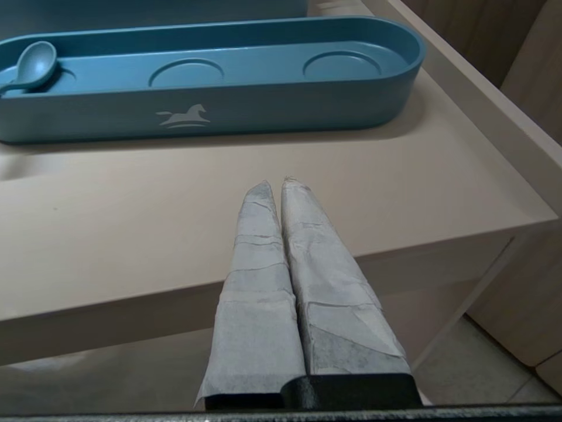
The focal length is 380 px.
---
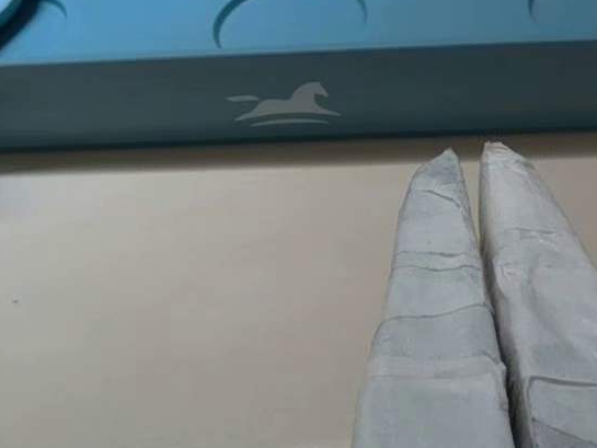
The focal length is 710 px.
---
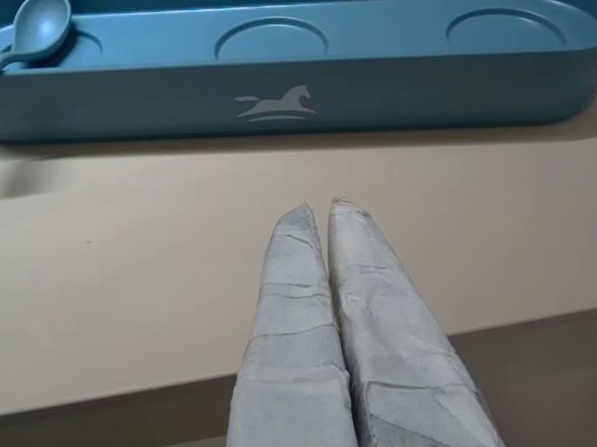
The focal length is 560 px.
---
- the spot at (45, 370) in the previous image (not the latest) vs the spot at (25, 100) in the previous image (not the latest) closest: The spot at (45, 370) in the previous image (not the latest).
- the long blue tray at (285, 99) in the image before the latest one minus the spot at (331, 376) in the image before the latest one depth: 5.0 cm.
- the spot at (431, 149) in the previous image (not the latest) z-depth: 29.0 cm.
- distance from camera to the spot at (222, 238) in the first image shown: 25.8 cm.
